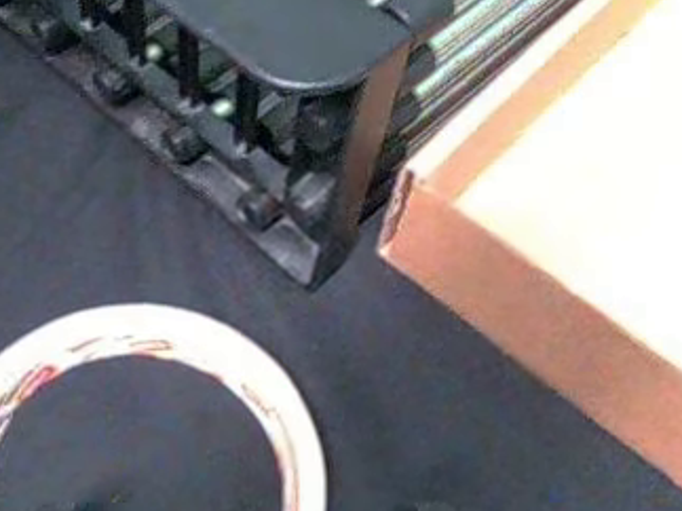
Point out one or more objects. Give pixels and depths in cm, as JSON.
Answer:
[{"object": "brown box", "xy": [636, 222], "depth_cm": 25.8}]

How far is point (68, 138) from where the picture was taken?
9.92 inches

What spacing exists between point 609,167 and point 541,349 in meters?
0.078

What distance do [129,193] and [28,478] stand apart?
0.090 metres

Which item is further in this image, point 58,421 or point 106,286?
point 106,286

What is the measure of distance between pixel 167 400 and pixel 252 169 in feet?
0.218

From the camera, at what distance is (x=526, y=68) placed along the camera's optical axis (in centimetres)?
23.2

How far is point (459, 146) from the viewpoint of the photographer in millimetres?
218

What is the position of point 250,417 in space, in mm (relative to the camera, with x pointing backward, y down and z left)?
(-208, 41, 23)

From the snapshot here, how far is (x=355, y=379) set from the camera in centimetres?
21.9

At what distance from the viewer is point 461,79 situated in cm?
22.3

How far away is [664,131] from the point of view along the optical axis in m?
0.280

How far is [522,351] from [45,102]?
163mm

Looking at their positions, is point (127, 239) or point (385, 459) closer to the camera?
point (385, 459)

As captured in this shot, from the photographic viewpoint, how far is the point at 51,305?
21.9cm

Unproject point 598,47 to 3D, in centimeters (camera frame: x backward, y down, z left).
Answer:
(-28.3, -6.7, -8.1)

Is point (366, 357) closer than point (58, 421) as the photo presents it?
No

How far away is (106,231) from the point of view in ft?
0.769
